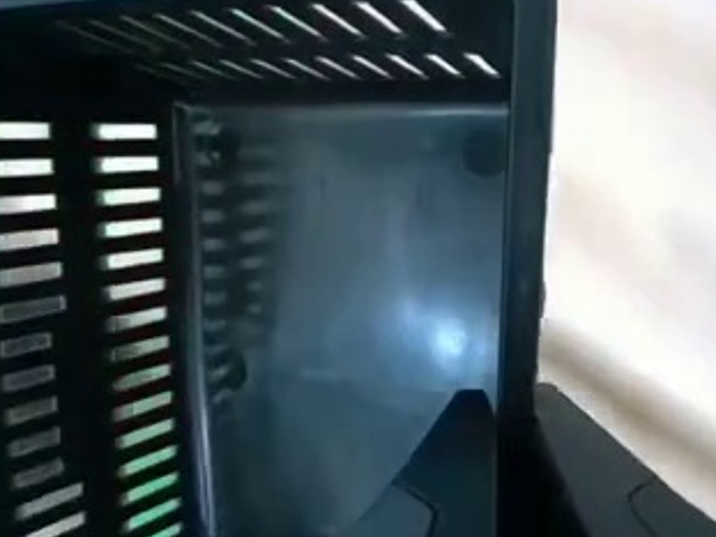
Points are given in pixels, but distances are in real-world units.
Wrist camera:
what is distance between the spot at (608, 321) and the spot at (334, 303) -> 0.206 m
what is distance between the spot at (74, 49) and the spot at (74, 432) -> 0.073 m
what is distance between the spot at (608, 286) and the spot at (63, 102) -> 0.256 m
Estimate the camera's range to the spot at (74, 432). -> 0.152 m
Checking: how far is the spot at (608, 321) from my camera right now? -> 0.326 m
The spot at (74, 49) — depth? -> 0.138 m
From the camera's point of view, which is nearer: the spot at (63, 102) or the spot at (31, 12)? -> The spot at (31, 12)
